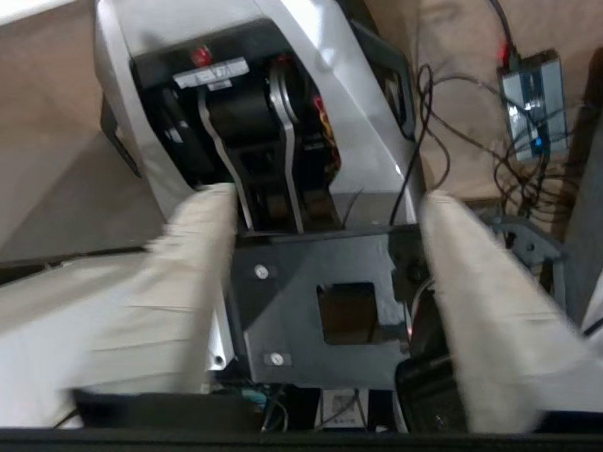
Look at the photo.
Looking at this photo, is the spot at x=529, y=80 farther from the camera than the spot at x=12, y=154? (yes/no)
no
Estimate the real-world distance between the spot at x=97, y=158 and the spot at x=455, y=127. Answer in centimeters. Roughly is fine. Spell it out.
ninety centimetres
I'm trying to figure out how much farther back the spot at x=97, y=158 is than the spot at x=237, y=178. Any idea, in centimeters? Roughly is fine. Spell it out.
twenty-two centimetres
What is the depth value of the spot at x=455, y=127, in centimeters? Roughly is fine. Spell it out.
ninety-three centimetres
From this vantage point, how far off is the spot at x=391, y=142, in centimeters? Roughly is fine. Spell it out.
seventy centimetres
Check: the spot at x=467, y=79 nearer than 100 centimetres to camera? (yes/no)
yes
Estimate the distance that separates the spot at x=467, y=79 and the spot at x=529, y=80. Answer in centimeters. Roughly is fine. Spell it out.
twelve centimetres
